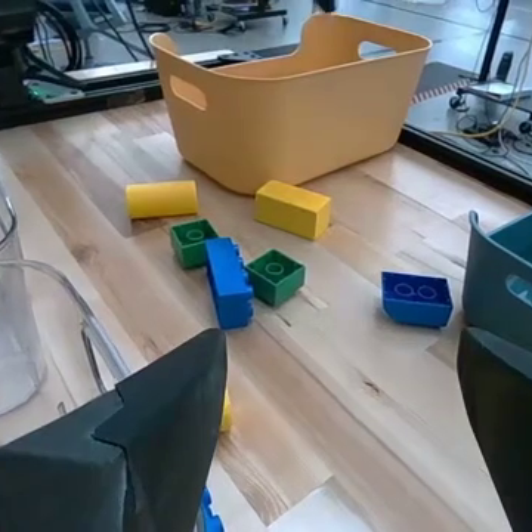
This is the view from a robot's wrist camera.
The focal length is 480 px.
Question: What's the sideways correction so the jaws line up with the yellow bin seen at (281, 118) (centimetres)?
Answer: 2.3cm left.

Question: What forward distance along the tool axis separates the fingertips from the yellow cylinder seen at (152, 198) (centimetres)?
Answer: 31.0cm.

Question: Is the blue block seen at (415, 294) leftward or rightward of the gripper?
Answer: Right.

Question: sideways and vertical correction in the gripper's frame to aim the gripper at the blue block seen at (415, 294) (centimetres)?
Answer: 7.3cm right and 7.9cm down.

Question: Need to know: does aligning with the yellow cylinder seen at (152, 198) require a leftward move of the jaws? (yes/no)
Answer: Yes.

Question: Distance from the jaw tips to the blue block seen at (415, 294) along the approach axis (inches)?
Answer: 8.3in.

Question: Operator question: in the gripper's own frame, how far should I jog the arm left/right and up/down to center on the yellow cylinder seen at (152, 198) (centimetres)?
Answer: 13.4cm left and 3.3cm down.

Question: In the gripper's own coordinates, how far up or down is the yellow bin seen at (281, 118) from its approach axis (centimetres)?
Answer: 3.1cm up.

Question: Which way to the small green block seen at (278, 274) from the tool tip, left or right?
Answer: Left.

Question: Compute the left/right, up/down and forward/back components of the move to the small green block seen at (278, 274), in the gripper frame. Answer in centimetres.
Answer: 2.3cm left, 6.9cm down and 22.3cm forward.

